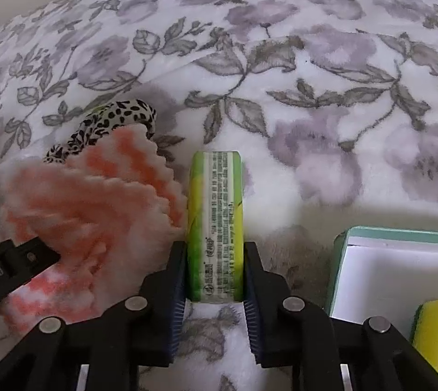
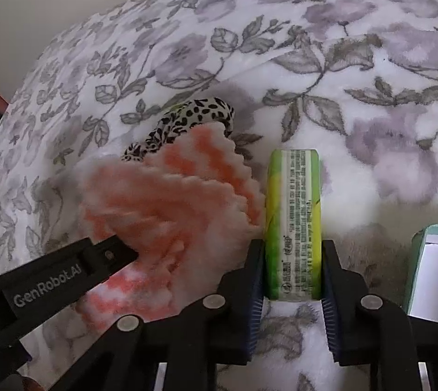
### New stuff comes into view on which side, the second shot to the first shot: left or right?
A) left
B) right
B) right

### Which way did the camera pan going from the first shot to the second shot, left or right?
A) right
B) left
B) left

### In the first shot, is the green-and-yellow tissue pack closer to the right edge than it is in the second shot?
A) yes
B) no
B) no

